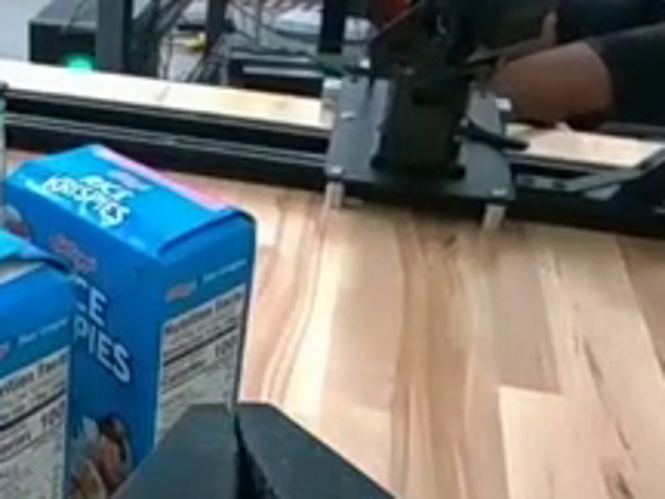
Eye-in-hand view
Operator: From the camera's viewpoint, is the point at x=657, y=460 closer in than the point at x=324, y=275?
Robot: Yes
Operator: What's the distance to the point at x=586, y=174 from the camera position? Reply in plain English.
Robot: The camera is 72.8 centimetres from the point at x=586, y=174.
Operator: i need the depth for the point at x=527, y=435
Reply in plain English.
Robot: About 50.1 centimetres from the camera.
